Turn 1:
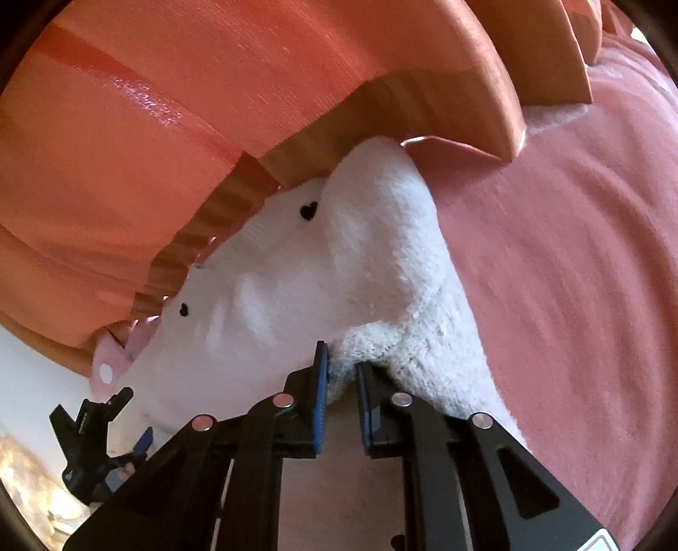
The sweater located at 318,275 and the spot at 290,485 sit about 6.2 inches from each other.
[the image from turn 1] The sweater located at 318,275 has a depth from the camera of 8.0 inches.
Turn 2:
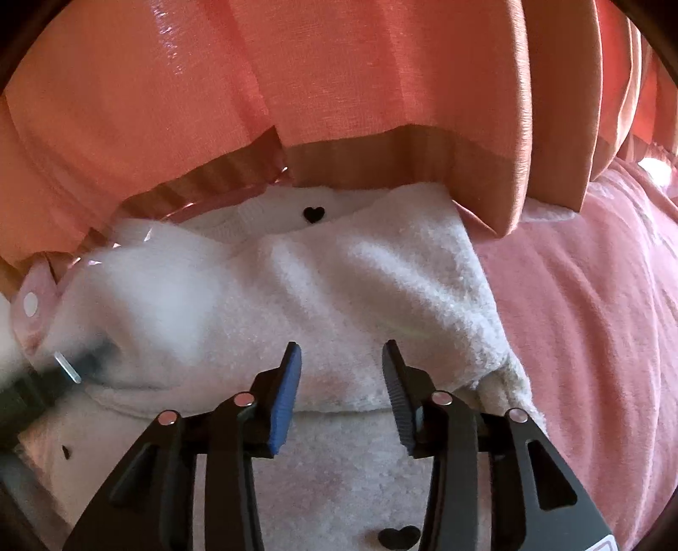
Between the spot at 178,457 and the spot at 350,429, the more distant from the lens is the spot at 350,429.
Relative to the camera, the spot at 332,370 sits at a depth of 5.7 inches.
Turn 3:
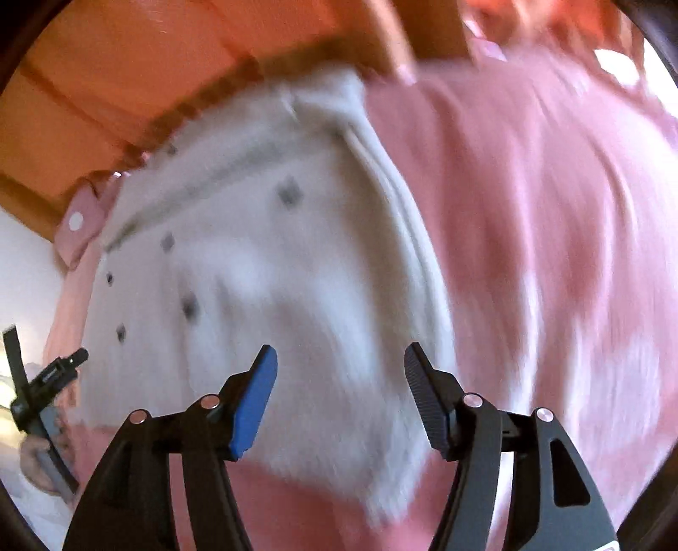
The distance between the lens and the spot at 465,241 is 5.8 inches.
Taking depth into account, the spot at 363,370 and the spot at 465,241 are 3.9 inches apart.
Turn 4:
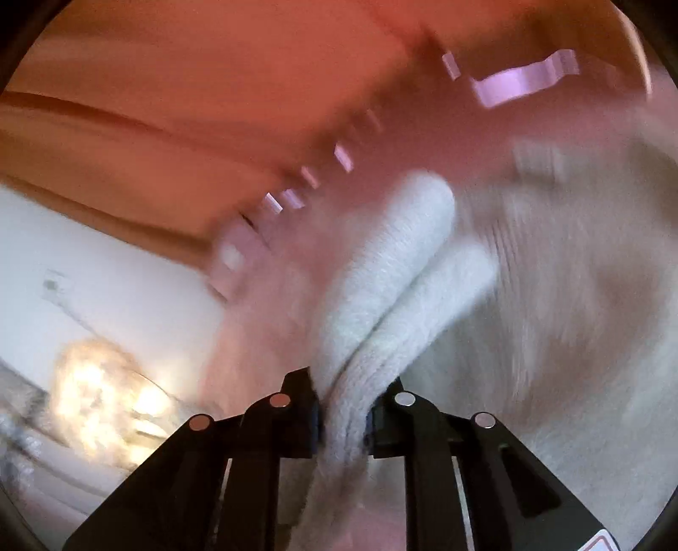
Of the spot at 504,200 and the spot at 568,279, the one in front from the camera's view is the spot at 568,279.
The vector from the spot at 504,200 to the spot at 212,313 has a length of 31.5 inches.
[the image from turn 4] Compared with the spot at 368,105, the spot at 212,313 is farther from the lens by 17.1 inches.
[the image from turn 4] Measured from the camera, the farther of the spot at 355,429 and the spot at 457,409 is the spot at 457,409.
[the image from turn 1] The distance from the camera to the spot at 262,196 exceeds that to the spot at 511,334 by 8.2 inches.
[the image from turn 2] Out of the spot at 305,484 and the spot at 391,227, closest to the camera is the spot at 305,484.
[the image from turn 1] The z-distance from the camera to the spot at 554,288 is 4.0 inches.
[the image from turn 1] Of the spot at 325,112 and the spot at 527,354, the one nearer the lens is the spot at 527,354.
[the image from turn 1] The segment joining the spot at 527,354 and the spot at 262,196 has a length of 12.8 inches.
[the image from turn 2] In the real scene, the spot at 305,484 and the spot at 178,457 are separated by 3.3 inches, point to point.
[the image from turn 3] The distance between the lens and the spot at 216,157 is 10.8 inches.
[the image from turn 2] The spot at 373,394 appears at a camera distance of 5.1 inches.
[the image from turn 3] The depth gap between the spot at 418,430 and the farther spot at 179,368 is 2.7 inches.
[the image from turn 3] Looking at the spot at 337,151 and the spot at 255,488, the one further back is the spot at 337,151.
